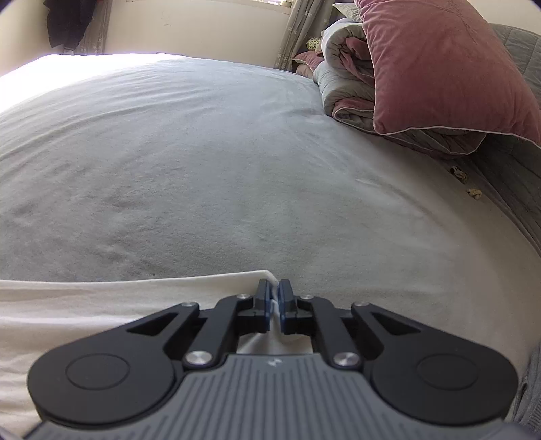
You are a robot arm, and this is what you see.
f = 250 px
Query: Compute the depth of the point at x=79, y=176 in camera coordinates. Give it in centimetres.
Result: 19.0 centimetres
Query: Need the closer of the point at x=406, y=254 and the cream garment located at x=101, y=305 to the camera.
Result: the cream garment located at x=101, y=305
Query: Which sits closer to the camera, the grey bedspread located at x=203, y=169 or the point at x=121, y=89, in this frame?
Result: the grey bedspread located at x=203, y=169
